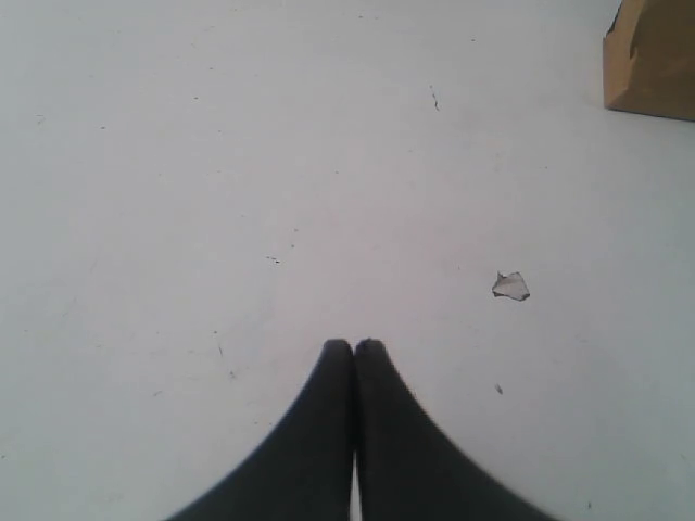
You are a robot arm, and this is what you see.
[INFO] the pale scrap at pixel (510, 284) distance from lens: 31 centimeters.
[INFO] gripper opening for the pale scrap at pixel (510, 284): 2 centimeters.
